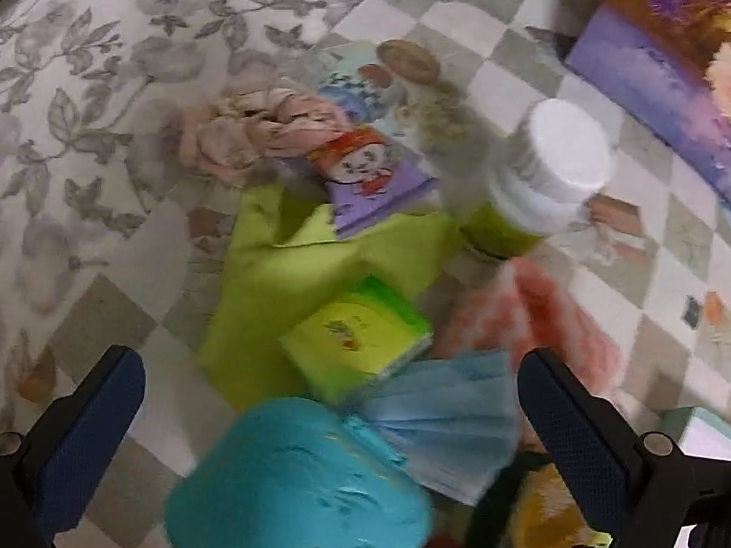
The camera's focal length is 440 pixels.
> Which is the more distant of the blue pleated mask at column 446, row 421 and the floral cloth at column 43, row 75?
That would be the floral cloth.
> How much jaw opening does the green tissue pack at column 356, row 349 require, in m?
About 0.065 metres, judging by the image.
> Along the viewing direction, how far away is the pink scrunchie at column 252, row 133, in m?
It's about 0.250 metres away.
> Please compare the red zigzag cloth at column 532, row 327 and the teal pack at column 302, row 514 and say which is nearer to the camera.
It's the teal pack.
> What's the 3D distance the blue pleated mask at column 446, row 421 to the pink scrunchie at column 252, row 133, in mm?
~187 millimetres
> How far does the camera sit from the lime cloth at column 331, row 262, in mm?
251 millimetres.
